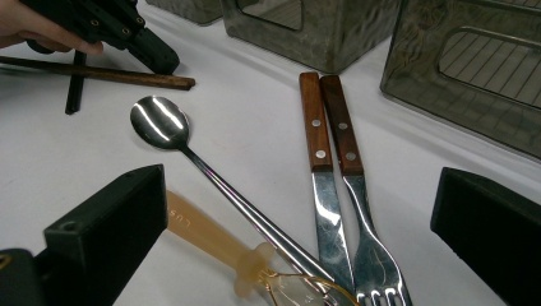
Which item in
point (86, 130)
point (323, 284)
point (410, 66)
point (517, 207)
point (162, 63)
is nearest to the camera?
point (517, 207)

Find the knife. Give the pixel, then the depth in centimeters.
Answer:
(315, 138), 17.9 centimeters

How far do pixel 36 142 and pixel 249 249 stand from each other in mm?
201

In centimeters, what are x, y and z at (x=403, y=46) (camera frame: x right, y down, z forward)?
(8.8, -7.0, 18.2)

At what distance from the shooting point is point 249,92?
0.23 meters

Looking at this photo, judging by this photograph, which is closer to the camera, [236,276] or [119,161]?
[236,276]

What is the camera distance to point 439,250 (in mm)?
133

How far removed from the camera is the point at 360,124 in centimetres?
19.6

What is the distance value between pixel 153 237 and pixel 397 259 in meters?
0.11

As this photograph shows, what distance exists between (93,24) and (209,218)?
181 millimetres

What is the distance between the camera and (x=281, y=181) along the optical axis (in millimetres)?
169

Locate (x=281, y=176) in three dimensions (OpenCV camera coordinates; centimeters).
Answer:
(0.7, 1.5, 17.2)

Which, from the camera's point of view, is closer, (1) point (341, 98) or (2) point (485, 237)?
(2) point (485, 237)

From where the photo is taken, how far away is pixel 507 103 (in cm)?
15.5

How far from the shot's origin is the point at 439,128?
18.5 centimetres

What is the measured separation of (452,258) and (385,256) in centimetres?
3.1

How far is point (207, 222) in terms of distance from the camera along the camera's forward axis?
14.4cm

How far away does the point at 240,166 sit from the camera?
18.1 cm

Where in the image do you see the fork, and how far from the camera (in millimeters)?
[347,153], 169 millimeters

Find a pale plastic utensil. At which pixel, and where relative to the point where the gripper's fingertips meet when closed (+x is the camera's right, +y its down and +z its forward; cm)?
[209,237], offset (-3.8, 3.5, 2.3)

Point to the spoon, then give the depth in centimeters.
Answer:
(160, 124), 19.7 centimeters
